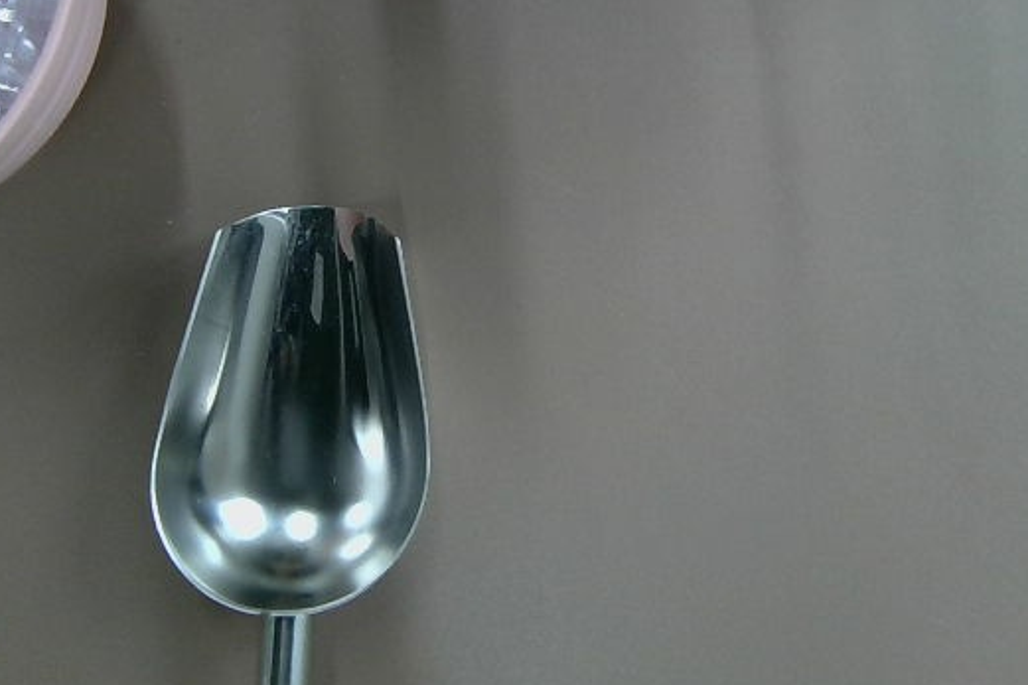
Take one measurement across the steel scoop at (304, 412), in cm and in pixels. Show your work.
Actual size: about 14.6 cm
Edges: (254, 614), (354, 214)
Size in pixels = sqrt((354 - 254)^2 + (614 - 214)^2) = 412 px
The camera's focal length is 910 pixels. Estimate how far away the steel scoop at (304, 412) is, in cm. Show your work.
Depth = focal length * actual size / size in pixels = 910 * 14.6 / 412 = 32.2 cm
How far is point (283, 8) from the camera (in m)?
0.37
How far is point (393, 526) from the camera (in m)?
0.33
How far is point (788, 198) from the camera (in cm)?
37.0
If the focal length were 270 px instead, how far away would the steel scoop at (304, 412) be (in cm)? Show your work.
Depth = focal length * actual size / size in pixels = 270 * 14.6 / 412 = 9.6 cm
